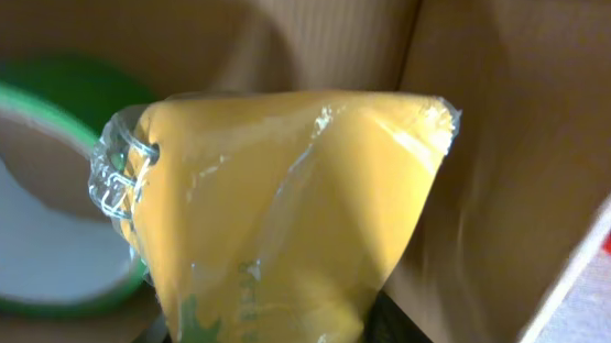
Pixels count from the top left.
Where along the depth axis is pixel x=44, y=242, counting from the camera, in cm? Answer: The depth is 15 cm.
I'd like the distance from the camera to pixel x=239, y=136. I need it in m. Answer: I'd estimate 0.06 m.
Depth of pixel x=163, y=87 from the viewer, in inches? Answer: Close to 6 in.
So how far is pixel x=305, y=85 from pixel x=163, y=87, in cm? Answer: About 6 cm, straight-line.
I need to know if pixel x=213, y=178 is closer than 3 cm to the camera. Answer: nope
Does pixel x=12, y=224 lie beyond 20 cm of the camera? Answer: nope
